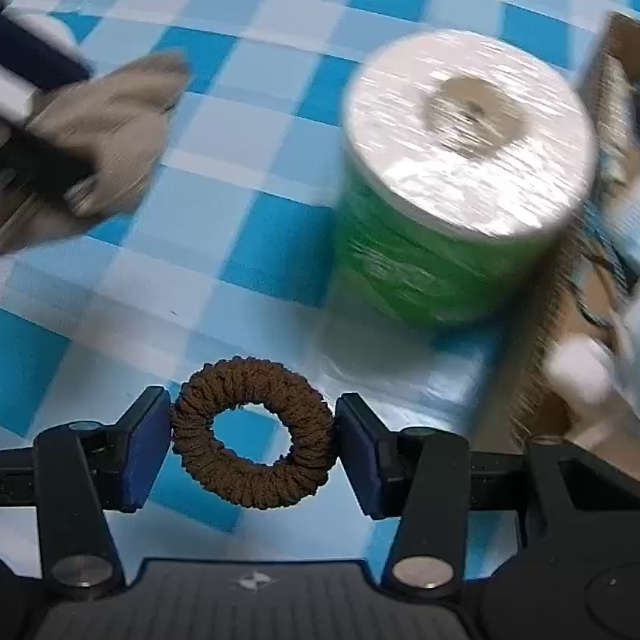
check: width of the brown scrunchie at (228,383) < 0.93 inches?
=> No
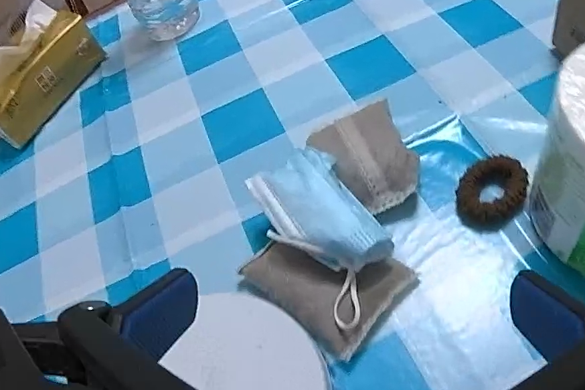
check: width of the brown fabric hair scrunchie at (494,170) < 2.2 inches?
=> Yes
